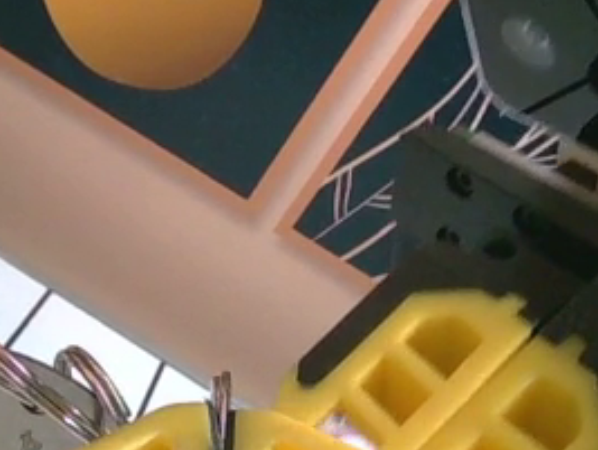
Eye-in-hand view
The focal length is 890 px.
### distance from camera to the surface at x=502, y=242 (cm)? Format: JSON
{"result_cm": 17.0}

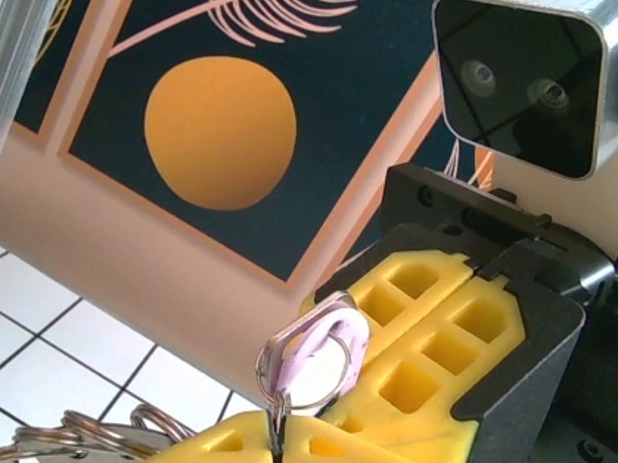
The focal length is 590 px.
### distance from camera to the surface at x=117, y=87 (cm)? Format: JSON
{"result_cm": 65.6}

